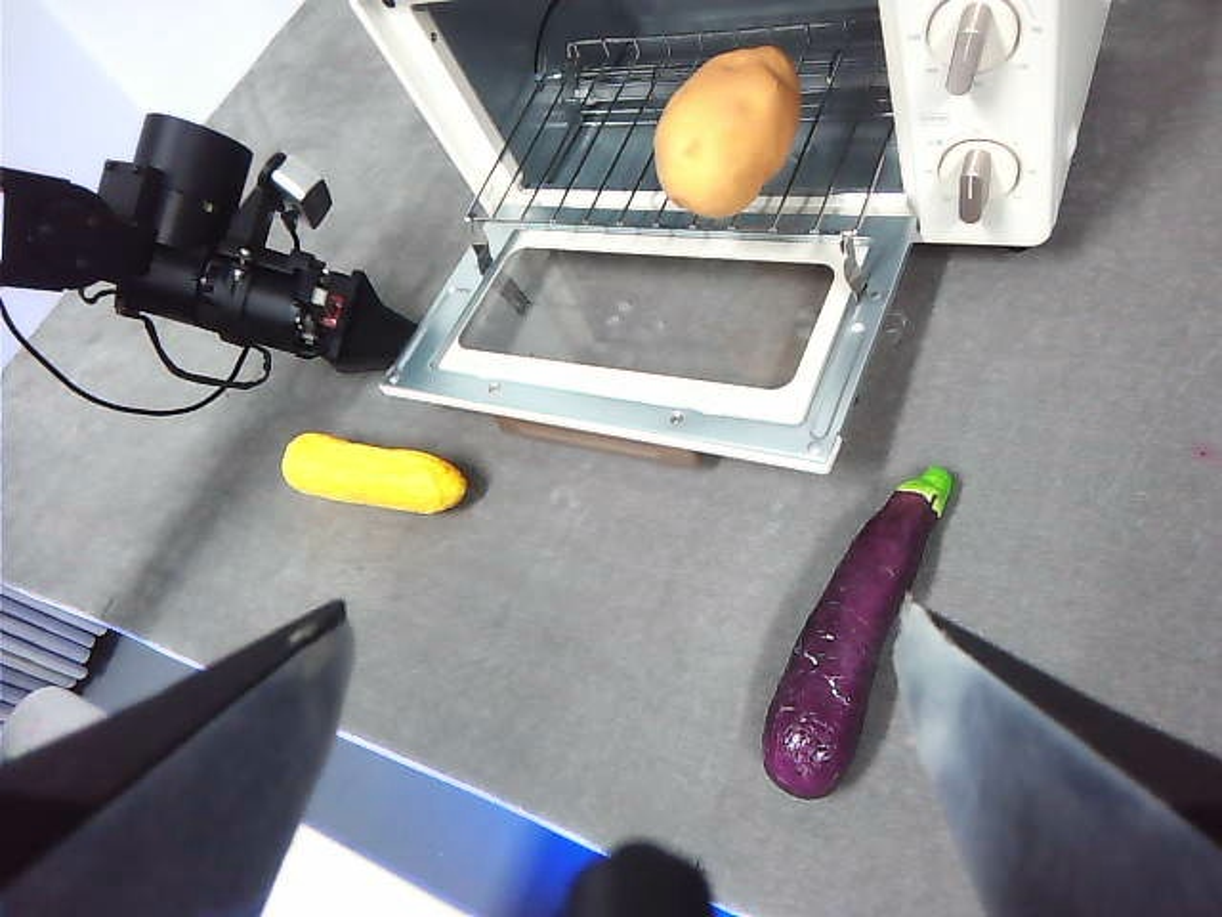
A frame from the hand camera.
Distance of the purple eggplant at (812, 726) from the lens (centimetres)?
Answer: 35.2 centimetres
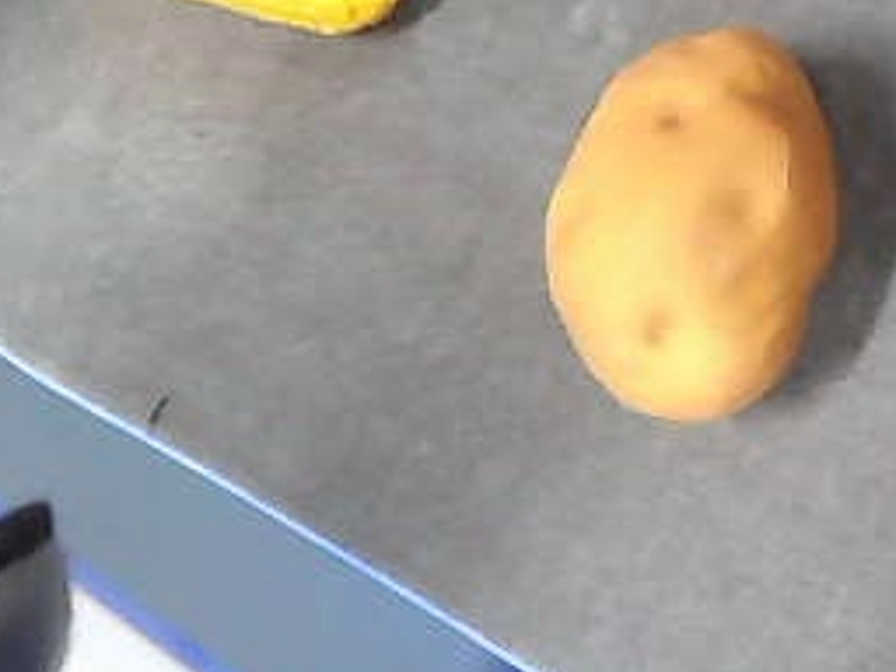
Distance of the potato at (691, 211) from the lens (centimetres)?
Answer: 34.4 centimetres
